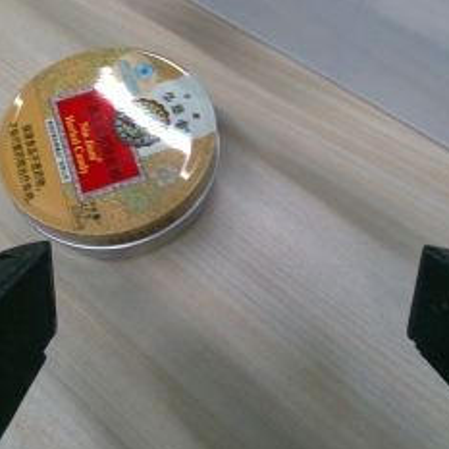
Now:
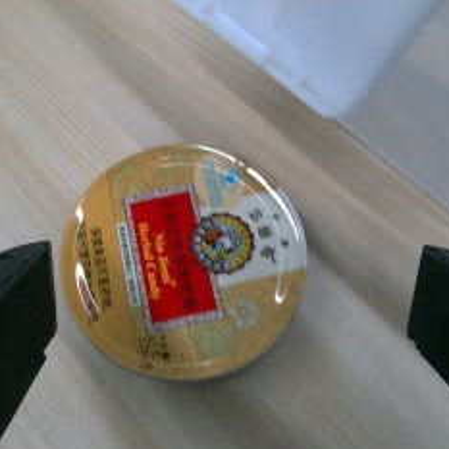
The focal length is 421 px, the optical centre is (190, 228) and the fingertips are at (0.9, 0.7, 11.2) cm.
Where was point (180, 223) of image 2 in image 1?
[102, 112]
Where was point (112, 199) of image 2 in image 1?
[40, 100]
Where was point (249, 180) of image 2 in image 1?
[161, 70]
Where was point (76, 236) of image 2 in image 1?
[8, 133]
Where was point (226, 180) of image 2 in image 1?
[141, 73]
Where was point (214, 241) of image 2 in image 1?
[134, 122]
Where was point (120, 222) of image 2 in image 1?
[48, 118]
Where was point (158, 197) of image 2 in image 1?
[81, 94]
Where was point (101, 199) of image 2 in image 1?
[30, 102]
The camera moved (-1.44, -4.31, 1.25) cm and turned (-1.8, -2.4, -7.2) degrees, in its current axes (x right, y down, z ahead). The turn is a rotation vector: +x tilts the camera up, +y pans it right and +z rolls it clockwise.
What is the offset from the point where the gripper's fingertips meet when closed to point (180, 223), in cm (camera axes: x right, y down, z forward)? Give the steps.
Same point in image 1: (102, 112)
Lens distortion: small
With the camera's turn undone = (102, 112) rotated by (1.8, 2.4, 7.2) degrees = (136, 89)
Disparity in y = 89 - 223 = -134 px
Pixels from centre = 89 - 228 = -139 px
Depth = (focal length × move down - pixels from centre × move ahead) / disparity = (421 × (-4.31) - (-139) × 1.25) / (-134) = (-1814.51 - (-173.75)) / (-134) = -1640.76 / (-134) = 12.2 cm
Right of the camera = (x - centre x) × depth / focal length = (180 - 190) × 12.2 / 421 = -0.3 cm
Down from the camera = (y - centre y) × depth / focal length = (223 - 228) × 12.2 / 421 = -0.1 cm
From the fingertips = (right, down, depth) - fingertips = (-0.3, -0.1, 12.2) - (0.9, 0.7, 11.2) = (-1.2, -0.8, 1.0) cm
Between the fingers? maybe
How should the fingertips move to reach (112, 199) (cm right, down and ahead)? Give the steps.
Same point in image 1: (40, 100)
Lens distortion: small
With the camera's turn undone = (40, 100) rotated by (1.8, 2.4, 7.2) degrees = (76, 70)
Disparity in y = 70 - 199 = -129 px
Pixels from centre = 70 - 228 = -158 px
Depth = (focal length × move down - pixels from centre × move ahead) / disparity = (421 × (-4.31) - (-158) × 1.25) / (-129) = (-1814.51 - (-197.5)) / (-129) = -1617.01 / (-129) = 12.5 cm
Right of the camera = (x - centre x) × depth / focal length = (112 - 190) × 12.5 / 421 = -2.3 cm
Down from the camera = (y - centre y) × depth / focal length = (199 - 228) × 12.5 / 421 = -0.9 cm
From the fingertips = (right, down, depth) - fingertips = (-2.3, -0.9, 12.5) - (0.9, 0.7, 11.2) = (-3.2, -1.6, 1.3) cm
Between the fingers? no
